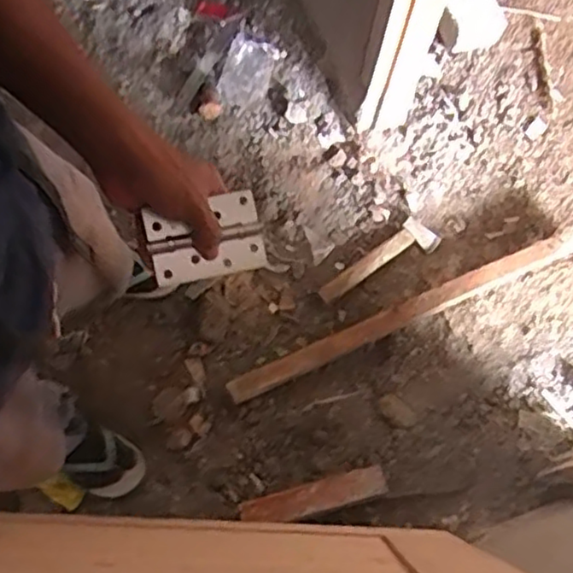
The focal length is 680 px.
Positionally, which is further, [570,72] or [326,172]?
[570,72]

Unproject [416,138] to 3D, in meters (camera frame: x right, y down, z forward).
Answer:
(0.291, -0.330, 1.516)

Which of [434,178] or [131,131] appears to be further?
[434,178]

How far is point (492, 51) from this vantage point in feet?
5.420

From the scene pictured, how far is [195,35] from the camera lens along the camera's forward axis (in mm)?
1554

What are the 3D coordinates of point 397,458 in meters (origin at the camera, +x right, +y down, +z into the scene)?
(0.218, 0.339, 1.320)

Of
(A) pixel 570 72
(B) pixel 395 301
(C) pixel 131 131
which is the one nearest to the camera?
(C) pixel 131 131

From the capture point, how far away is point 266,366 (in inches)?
52.71

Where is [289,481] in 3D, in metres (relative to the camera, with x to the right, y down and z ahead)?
(0.005, 0.364, 1.266)

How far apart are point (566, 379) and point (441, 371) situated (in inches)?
10.19

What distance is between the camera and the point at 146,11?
157.2 centimetres

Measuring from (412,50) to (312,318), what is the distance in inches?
22.72

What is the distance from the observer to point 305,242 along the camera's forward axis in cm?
144.6

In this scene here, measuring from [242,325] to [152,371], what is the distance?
8.02 inches

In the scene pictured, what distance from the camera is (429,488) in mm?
1288

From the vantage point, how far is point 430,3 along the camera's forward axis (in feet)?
4.094

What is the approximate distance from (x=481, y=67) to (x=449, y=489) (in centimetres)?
98.8

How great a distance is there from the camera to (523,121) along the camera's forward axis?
5.164ft

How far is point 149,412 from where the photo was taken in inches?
52.16

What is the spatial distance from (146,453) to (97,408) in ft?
0.424

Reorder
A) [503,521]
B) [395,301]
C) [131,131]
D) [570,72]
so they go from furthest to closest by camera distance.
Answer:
[570,72] → [395,301] → [503,521] → [131,131]

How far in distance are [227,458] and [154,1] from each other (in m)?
1.034

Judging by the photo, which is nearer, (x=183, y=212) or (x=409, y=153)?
(x=183, y=212)
